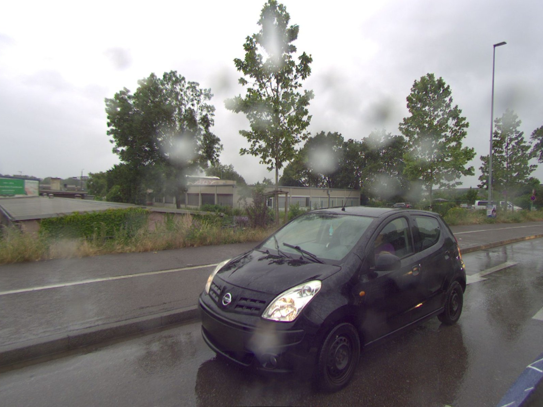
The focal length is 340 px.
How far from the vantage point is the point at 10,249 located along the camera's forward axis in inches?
256

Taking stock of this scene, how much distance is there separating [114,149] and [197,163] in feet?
26.5

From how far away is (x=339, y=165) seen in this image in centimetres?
7235

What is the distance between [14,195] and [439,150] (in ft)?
170

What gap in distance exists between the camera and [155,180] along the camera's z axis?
104 ft

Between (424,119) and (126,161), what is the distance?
89.3ft

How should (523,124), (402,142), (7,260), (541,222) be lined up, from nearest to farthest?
(7,260) → (541,222) → (523,124) → (402,142)

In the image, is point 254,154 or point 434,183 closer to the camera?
point 254,154

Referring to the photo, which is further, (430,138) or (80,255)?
(430,138)

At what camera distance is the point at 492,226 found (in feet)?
63.1

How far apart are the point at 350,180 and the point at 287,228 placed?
68248 mm

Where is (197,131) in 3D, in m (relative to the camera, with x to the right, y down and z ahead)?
(-8.83, -8.26, 39.63)

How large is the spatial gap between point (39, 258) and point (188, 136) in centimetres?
3009

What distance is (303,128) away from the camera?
42.6ft

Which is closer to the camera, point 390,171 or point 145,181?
point 145,181

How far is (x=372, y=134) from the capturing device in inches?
2609

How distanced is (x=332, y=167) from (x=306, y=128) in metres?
66.3

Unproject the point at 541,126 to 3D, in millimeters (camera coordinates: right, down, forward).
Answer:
(42123, -11623, 52904)

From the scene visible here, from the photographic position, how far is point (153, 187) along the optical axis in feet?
106

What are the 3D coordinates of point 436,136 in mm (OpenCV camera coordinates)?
(10475, -4114, 21431)

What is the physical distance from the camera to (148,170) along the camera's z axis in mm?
31830

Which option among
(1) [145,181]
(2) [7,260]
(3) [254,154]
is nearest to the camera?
(2) [7,260]

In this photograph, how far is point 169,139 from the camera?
1384 inches
